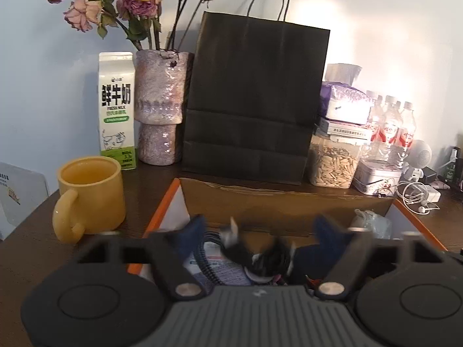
To put a marker next to the yellow mug on the side farthest from the seed jar, should it go on the right or left of the yellow mug in the photo?
left
After turning the printed photo 360 degrees, which side of the seed jar is the yellow mug on, left or right?
left
Which side should I shove the milk carton seen at (116, 109) from, left or right, so it slides out of the frame across the closer side edge?
right
